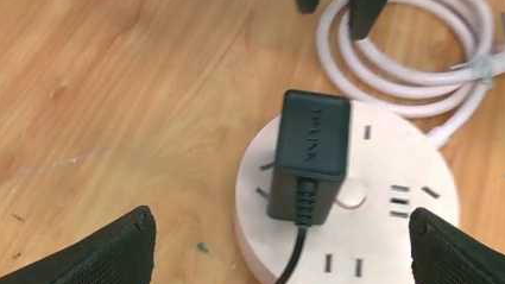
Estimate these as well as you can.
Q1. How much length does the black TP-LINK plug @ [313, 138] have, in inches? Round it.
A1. 2 in

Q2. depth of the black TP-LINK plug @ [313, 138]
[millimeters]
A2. 181 mm

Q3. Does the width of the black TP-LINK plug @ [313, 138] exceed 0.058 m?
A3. nope

